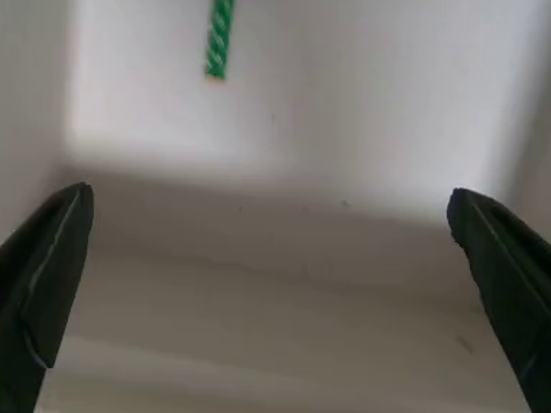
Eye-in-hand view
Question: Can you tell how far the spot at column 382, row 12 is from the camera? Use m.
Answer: About 0.305 m

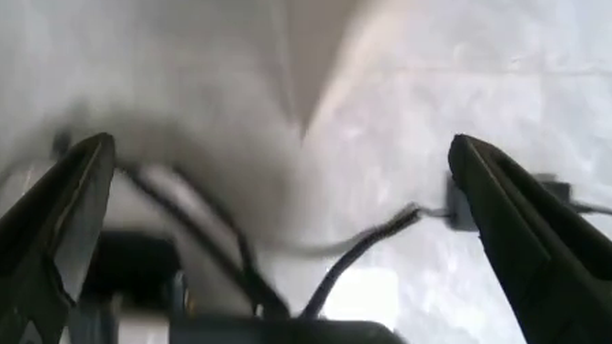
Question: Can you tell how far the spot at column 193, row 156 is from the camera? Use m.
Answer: About 0.839 m

